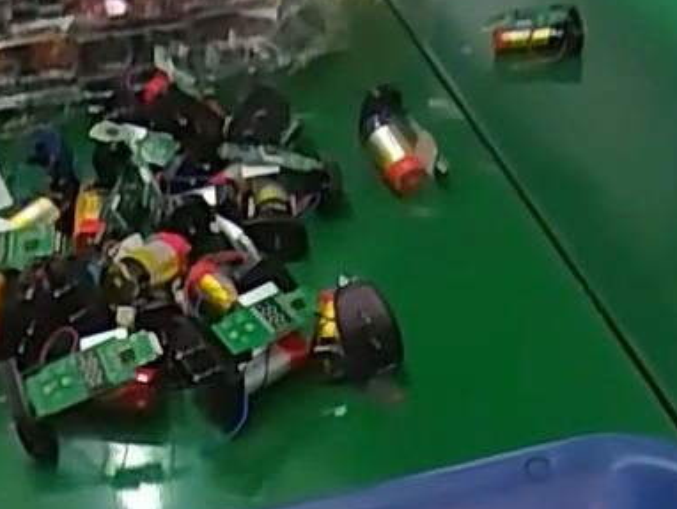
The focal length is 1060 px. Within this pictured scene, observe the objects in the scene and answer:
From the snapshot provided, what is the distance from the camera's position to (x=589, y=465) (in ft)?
0.95

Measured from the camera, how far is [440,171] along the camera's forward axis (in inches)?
18.24

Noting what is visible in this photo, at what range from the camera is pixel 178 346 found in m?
0.34

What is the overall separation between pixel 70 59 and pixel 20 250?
7.09 inches

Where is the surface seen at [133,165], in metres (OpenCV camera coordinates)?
(-0.085, -0.036, 0.447)

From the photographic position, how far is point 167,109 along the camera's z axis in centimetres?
46.8

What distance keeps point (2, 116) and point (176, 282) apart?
0.18 meters

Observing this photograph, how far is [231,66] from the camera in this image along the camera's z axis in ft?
1.76

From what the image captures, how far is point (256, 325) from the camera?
347 millimetres

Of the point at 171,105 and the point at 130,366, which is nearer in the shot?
the point at 130,366

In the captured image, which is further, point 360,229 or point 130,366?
point 360,229

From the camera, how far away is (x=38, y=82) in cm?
51.9

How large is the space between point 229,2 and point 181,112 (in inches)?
3.55

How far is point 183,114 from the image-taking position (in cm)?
46.2

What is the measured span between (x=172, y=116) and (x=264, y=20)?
10.4cm

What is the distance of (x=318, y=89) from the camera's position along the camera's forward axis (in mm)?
541

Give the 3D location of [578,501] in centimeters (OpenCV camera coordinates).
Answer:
(6.7, 6.9, 28.8)

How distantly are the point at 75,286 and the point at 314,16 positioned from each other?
0.24 metres

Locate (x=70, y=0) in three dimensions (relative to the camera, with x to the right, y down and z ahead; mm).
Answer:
(-123, -116, 502)

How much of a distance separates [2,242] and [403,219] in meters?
0.17
